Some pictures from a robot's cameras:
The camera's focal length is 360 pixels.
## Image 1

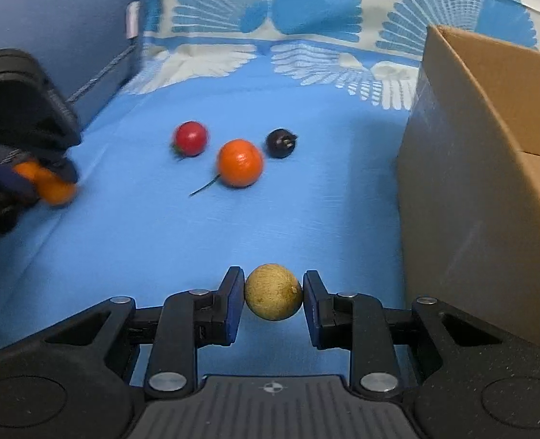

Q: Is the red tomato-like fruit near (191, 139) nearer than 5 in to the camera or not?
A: no
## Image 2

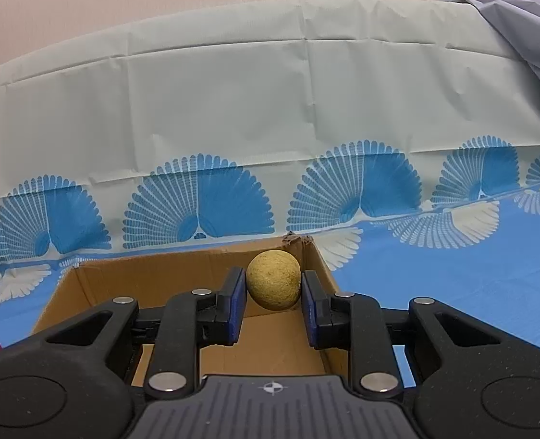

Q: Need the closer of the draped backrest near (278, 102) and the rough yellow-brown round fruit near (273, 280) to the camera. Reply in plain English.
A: The rough yellow-brown round fruit is closest.
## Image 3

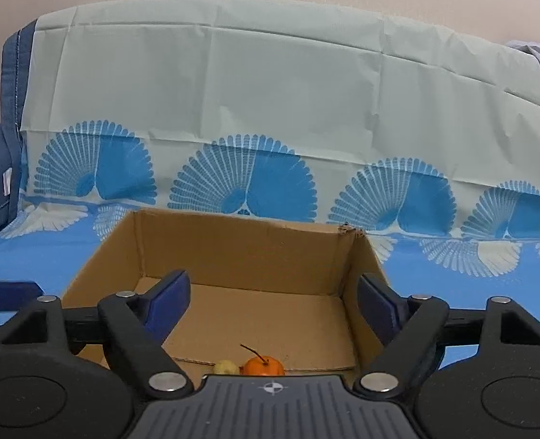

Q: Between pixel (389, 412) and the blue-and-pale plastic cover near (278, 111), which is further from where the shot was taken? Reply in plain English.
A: The blue-and-pale plastic cover near (278, 111) lies farther out.
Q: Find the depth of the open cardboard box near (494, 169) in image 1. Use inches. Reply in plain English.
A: Around 5.1 in.
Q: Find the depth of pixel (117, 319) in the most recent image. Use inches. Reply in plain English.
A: Roughly 3.2 in from the viewpoint.
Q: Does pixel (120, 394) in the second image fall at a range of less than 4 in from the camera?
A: yes
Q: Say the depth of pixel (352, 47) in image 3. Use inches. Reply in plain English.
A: Estimated at 24.4 in.
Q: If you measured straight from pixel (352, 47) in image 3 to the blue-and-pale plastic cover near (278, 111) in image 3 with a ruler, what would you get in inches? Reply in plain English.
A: I'd say 7.7 in.
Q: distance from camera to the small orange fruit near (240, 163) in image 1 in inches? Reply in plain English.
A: 11.0 in or so.
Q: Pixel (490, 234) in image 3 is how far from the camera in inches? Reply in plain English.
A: Pixel (490, 234) in image 3 sits about 28.2 in away.
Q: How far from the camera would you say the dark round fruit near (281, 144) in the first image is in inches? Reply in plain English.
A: I'd say 12.4 in.
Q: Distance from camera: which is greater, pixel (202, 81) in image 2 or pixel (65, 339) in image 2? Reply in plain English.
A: The farther one is pixel (202, 81) in image 2.
